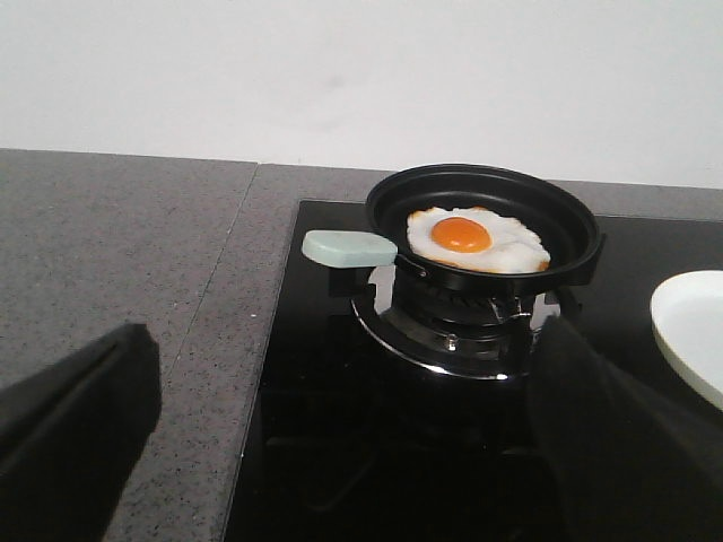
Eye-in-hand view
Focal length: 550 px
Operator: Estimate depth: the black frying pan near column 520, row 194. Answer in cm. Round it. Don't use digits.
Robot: forty-six centimetres
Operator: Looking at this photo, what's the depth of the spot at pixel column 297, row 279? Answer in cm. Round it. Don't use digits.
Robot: forty-seven centimetres
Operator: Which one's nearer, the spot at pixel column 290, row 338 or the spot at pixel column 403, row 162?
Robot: the spot at pixel column 290, row 338
